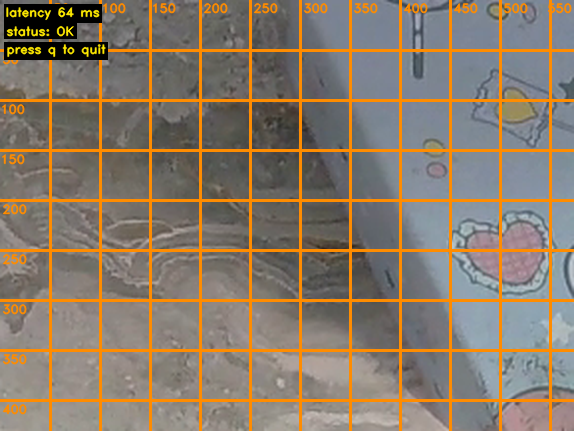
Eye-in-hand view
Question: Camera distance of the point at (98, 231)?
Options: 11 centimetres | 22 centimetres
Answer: 22 centimetres

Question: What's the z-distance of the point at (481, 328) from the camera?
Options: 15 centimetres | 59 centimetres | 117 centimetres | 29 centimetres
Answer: 15 centimetres

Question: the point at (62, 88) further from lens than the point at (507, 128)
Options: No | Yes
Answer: Yes

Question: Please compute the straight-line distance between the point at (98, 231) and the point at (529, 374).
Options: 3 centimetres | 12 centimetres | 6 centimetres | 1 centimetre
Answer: 12 centimetres

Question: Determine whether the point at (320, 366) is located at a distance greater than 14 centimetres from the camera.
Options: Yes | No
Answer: Yes

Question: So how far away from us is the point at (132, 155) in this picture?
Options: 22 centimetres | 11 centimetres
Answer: 22 centimetres

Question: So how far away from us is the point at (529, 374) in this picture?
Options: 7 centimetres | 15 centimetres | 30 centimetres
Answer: 15 centimetres

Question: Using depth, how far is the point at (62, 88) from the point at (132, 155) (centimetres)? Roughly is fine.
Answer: 3 centimetres

